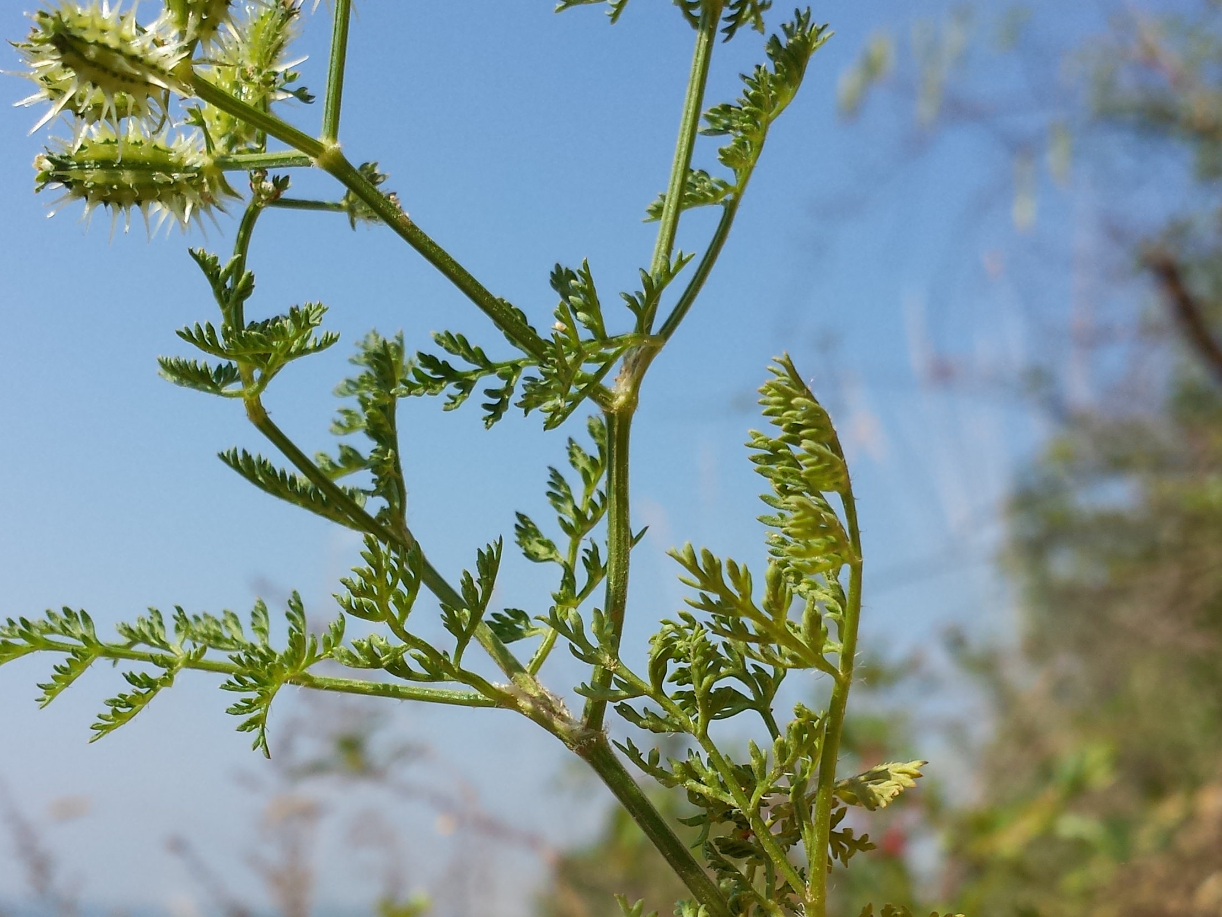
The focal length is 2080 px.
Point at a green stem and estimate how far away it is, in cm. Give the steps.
Position in the image: (376, 206)
Edges: (189, 69), (544, 342)
Apparent size = sqrt((544 - 189)^2 + (342 - 69)^2) = 448 px
Real size ≈ 2.7 cm
Depth = focal length * real size / apparent size = 2080 * 2.7 / 448 = 12.5 cm
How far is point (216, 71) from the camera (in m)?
0.124
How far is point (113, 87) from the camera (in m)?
0.117
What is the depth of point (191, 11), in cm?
11.9
